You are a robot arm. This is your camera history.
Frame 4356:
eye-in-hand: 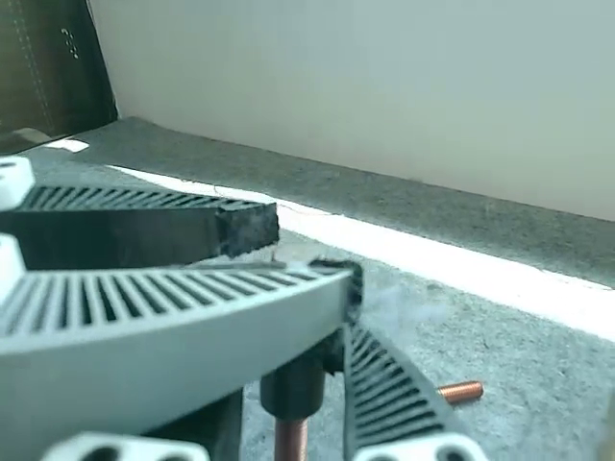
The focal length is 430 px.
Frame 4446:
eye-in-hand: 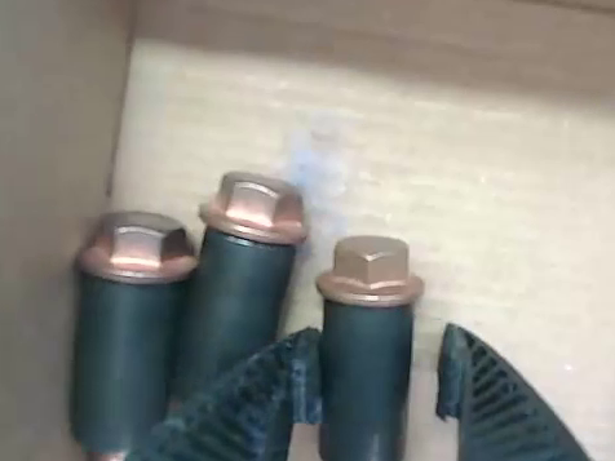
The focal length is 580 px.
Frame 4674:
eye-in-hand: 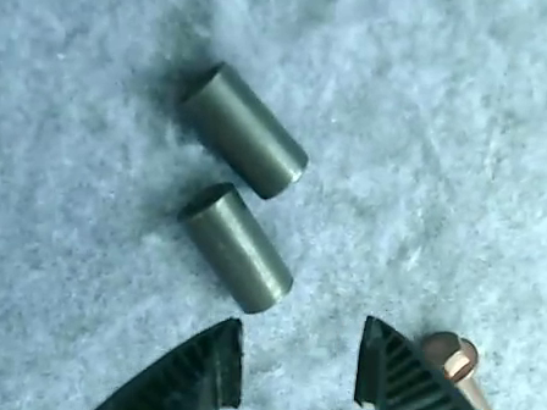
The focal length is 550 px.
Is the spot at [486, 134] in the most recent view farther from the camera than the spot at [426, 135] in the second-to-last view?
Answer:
yep
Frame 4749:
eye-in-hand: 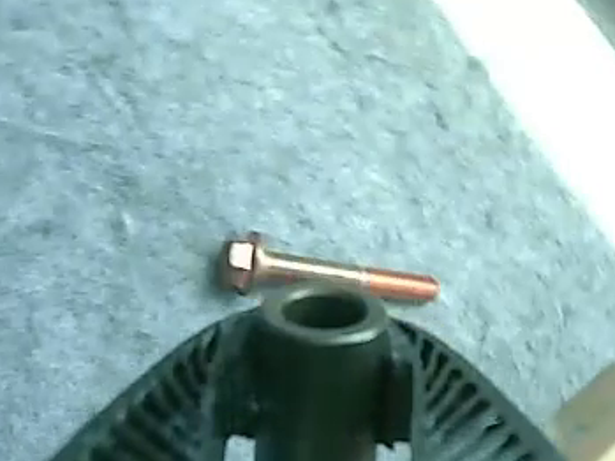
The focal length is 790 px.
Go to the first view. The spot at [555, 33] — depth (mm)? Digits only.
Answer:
370
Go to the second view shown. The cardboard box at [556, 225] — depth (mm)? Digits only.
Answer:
115
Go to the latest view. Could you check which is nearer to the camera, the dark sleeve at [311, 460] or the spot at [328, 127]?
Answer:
dark sleeve at [311, 460]
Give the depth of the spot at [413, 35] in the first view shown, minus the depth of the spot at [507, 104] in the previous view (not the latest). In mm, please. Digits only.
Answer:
255
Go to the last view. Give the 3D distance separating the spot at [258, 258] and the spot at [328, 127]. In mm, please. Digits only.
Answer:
62
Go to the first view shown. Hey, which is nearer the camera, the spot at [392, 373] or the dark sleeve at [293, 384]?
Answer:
spot at [392, 373]
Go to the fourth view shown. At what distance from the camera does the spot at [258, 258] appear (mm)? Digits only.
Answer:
249
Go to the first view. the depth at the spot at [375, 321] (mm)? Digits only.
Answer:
309
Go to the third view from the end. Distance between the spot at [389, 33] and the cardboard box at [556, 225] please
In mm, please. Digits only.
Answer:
51
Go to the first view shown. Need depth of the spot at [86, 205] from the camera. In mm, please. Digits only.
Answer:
106
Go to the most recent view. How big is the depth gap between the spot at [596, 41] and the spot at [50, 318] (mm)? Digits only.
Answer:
95
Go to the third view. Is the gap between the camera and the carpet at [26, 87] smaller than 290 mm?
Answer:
yep
